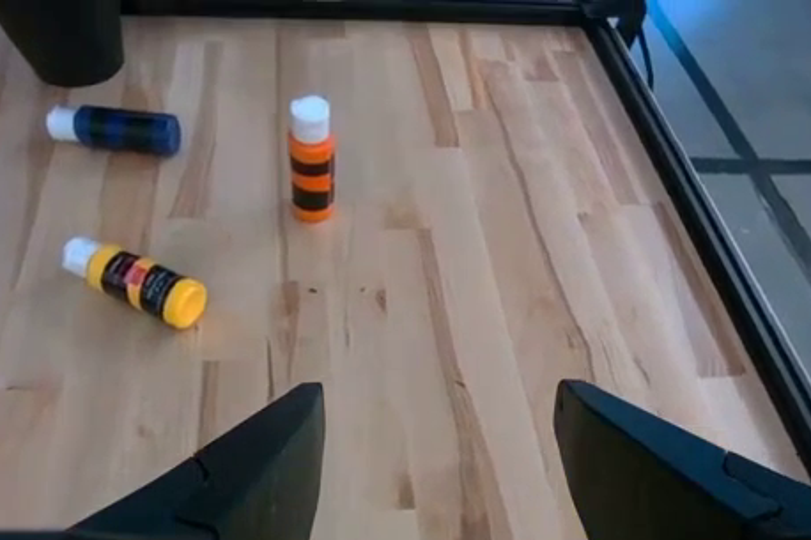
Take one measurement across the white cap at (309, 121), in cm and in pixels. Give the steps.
True size ≈ 3.1 cm
Endpoints: (309, 96), (309, 142)
Size in pixels = 142 - 96 = 46 px
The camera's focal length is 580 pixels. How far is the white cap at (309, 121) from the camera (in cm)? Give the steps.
Depth = focal length · true size / size in pixels = 580 · 3.1 / 46 = 39.1 cm
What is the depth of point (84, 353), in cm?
38.6
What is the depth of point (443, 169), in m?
0.518
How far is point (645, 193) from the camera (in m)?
0.528
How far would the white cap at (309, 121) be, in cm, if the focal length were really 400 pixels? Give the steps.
Depth = focal length · true size / size in pixels = 400 · 3.1 / 46 = 27.0 cm
